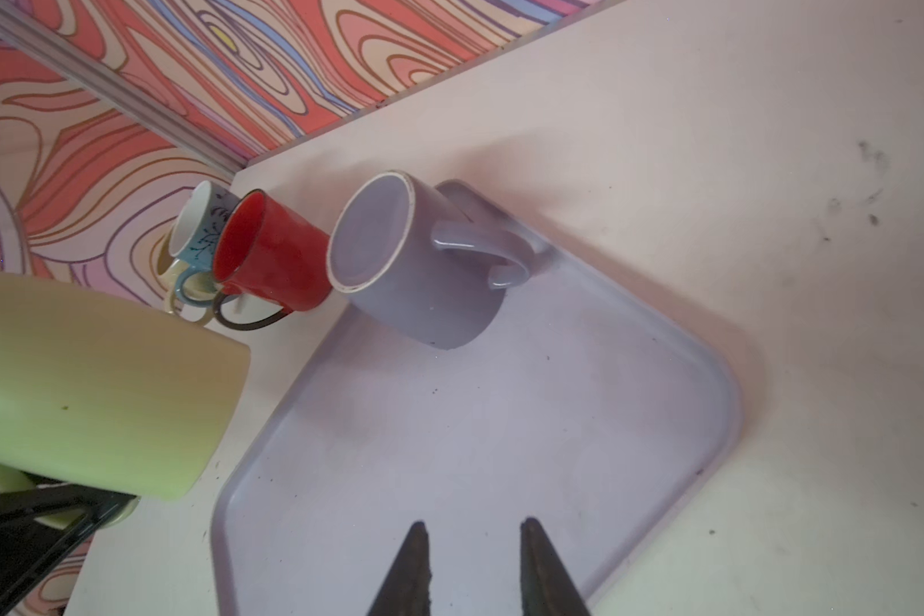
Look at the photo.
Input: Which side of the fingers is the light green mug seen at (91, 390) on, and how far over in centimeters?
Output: Left 15.7 cm.
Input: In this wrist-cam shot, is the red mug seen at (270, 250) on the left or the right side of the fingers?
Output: Left.
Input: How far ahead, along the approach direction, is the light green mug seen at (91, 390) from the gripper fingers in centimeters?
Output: 7.2 cm.
